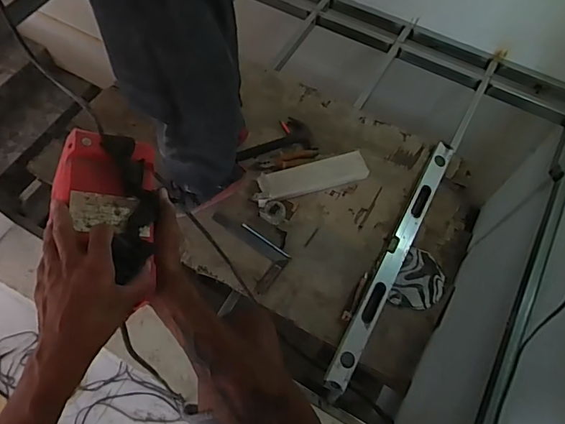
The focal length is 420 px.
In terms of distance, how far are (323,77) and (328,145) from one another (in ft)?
2.176

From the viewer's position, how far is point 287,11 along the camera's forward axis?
5.111ft

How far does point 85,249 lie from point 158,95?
1.348 ft

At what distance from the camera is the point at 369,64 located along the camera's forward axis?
1646 millimetres

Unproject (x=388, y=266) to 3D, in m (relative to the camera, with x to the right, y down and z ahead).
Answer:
(0.275, 0.141, 1.087)

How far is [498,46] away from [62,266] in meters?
1.584

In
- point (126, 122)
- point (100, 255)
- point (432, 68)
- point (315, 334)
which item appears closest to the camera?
point (100, 255)

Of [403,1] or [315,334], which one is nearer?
[315,334]

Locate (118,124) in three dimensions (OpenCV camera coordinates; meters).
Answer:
(-0.514, -0.274, 1.318)

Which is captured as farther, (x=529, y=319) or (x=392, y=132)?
(x=392, y=132)

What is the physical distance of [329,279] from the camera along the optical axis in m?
1.054

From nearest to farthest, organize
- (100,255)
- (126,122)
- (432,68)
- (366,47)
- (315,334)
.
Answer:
(100,255)
(315,334)
(126,122)
(432,68)
(366,47)

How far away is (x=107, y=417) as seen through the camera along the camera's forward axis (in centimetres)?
158.2

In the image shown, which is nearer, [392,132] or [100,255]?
[100,255]

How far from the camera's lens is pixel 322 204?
119.0 cm

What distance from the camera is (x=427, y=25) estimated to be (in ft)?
5.007

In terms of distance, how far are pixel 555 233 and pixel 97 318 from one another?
122.9 centimetres

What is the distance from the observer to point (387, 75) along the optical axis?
155.5 centimetres

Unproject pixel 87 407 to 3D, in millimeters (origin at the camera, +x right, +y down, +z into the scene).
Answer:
(-738, 740, 1585)

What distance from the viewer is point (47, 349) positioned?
14.47 inches

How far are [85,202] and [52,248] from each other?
7.3 centimetres

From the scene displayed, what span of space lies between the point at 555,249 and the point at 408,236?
1.282 feet

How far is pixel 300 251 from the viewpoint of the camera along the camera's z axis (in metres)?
1.136
